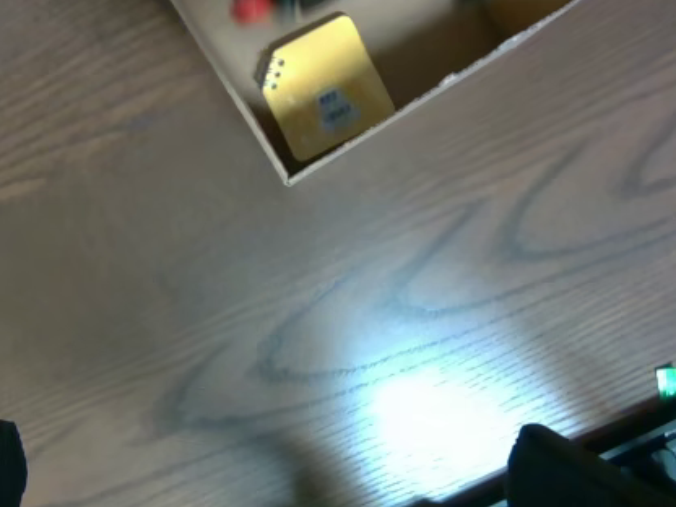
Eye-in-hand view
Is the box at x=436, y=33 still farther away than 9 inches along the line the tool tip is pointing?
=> yes
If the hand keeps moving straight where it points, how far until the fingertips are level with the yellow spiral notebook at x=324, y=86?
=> around 32.9 centimetres
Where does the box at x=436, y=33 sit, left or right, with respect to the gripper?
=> right
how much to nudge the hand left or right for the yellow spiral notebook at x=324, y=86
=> right: 4.6 centimetres
